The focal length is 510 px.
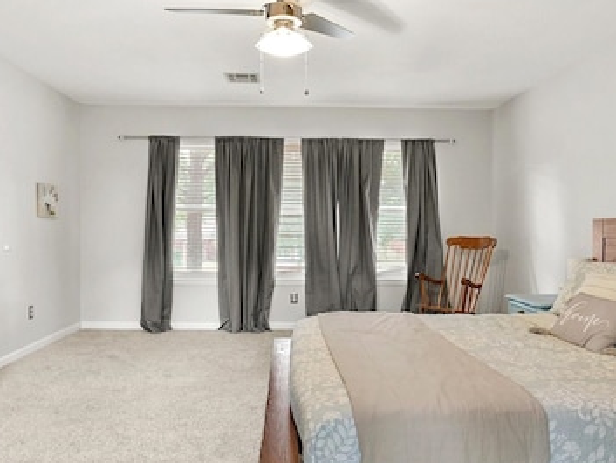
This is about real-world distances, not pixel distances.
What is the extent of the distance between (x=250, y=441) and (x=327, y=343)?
0.71 m

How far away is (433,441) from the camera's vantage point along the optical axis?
1.52 metres

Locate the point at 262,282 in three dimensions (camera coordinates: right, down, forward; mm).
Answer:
(-488, 547, 5500)

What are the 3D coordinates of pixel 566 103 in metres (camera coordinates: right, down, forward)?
(2.10, -1.03, 4.23)

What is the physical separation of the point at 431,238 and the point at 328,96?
6.08 feet

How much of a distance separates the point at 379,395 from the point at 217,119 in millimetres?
4488

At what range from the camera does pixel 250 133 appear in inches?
220

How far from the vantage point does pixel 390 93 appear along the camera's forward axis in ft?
16.8

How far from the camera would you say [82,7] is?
3134mm

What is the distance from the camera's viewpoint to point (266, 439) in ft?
5.70

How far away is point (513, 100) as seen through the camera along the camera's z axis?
5.25 m

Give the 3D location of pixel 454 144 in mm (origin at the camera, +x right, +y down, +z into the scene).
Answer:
(1611, -956, 5702)

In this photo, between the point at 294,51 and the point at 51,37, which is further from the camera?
the point at 51,37

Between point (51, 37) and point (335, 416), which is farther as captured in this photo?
point (51, 37)

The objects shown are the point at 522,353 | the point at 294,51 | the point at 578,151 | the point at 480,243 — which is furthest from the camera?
the point at 480,243

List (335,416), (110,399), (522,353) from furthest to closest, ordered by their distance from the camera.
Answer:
1. (110,399)
2. (522,353)
3. (335,416)

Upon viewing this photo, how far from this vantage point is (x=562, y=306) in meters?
2.98

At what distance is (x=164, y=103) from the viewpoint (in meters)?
5.50

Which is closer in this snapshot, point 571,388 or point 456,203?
point 571,388

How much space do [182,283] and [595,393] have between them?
15.0 feet

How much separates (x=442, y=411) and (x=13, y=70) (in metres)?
4.30

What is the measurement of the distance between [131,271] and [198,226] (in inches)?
34.2

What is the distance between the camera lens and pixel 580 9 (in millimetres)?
3156
